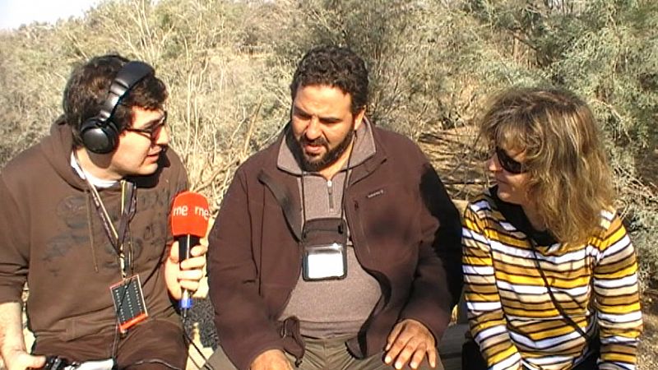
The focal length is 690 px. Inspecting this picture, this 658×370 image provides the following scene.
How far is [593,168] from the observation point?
2492 millimetres

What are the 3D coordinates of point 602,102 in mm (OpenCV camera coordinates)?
(2314, -699, 5809)

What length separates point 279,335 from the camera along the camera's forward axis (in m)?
3.09

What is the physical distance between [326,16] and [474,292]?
7469 millimetres

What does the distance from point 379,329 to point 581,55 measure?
3.83 m

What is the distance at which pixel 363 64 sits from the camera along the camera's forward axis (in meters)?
3.33

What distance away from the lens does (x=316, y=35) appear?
390 inches

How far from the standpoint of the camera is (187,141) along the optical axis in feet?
23.1

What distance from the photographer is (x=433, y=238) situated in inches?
127

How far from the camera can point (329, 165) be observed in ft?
10.7

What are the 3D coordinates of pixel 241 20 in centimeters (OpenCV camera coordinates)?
(-140, -262, 1095)

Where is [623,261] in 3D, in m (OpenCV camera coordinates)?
(1.09, 0.28, 2.54)

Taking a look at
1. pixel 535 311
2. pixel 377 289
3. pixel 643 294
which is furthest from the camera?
pixel 643 294

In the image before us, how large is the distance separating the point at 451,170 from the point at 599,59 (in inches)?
124

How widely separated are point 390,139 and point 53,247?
1.63 meters

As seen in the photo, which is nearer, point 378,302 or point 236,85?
point 378,302

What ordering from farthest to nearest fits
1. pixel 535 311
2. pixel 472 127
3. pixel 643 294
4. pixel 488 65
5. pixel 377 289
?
pixel 472 127 > pixel 488 65 > pixel 643 294 > pixel 377 289 > pixel 535 311

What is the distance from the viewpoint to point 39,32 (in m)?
14.1

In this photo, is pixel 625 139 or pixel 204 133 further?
pixel 204 133

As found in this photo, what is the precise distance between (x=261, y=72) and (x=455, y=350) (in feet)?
22.3

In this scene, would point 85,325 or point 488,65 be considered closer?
point 85,325

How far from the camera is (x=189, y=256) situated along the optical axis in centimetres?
301

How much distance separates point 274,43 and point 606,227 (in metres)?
8.39
